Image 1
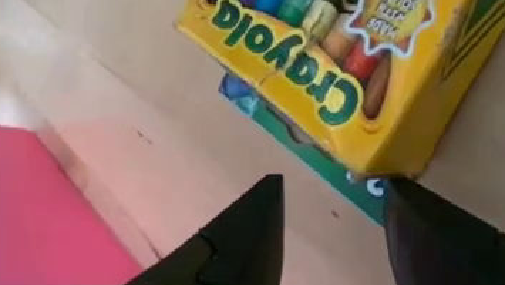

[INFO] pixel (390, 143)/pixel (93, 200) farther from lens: pixel (93, 200)
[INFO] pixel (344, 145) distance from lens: 9.1 centimetres
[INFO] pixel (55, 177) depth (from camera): 22.5 centimetres
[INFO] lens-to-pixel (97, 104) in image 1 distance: 20.1 centimetres
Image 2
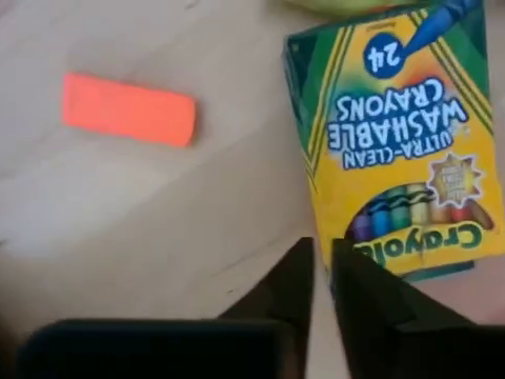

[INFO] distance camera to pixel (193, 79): 14.5 centimetres
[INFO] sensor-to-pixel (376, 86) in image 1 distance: 8.9 centimetres
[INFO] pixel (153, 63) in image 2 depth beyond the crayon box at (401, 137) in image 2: 3.2 centimetres
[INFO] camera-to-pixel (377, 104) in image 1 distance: 8.8 centimetres
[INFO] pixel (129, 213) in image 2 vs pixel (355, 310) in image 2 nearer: pixel (355, 310) in image 2
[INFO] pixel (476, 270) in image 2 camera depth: 15.2 centimetres
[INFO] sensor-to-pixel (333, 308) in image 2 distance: 16.0 centimetres
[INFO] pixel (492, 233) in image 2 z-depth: 11.4 centimetres
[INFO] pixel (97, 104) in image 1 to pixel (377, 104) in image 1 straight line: 14.4 centimetres
